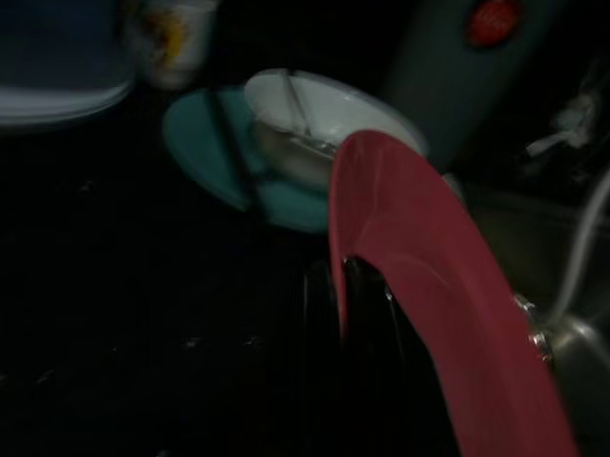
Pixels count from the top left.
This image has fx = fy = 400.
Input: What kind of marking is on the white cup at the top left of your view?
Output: A yellow and dark printed design
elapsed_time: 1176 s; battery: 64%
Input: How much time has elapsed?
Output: 1176 seconds have elapsed.
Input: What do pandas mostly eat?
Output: Giant pandas mostly eat bamboo.
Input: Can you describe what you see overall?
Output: The view is dim and blurry, with a large curved pinkish-red piece reaching in from the lower right. Behind it, a white bowl with a thin utensil in it sits on a teal plate, and a white cup stands further back on the left. On the right there is a shiny metallic area that looks like a sink.
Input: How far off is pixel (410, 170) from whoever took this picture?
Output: About 193 mm.
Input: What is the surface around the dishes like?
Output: It is a very dark, nearly black surface with a few faint glints of light.
